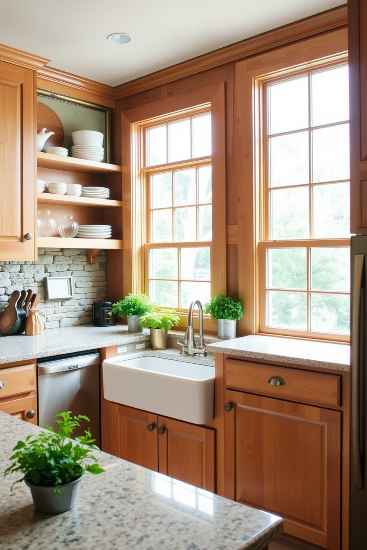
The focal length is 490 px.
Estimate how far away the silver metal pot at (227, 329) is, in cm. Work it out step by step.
Edge pixels: (226, 319), (226, 340)
True size ≈ 13.0 cm
Size in pixels = 340 - 319 = 21 px
Distance from the camera = focal length * true size / size in pixels = 490 * 13.0 / 21 = 303.3 cm
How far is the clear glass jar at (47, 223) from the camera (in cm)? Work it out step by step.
Edge pixels: (46, 210), (46, 237)
True size ≈ 18.8 cm
Size in pixels = 237 - 210 = 27 px
Distance from the camera = focal length * true size / size in pixels = 490 * 18.8 / 27 = 341.2 cm
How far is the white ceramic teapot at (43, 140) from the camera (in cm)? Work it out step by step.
Edge pixels: (52, 131), (37, 151)
True size ≈ 16.9 cm
Size in pixels = sqrt((52 - 37)^2 + (151 - 131)^2) = 25 px
Distance from the camera = focal length * true size / size in pixels = 490 * 16.9 / 25 = 331.2 cm
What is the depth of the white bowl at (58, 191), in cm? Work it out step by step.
Edge pixels: (48, 191), (66, 191)
True size ≈ 13.1 cm
Size in pixels = 66 - 48 = 18 px
Distance from the camera = focal length * true size / size in pixels = 490 * 13.1 / 18 = 356.6 cm
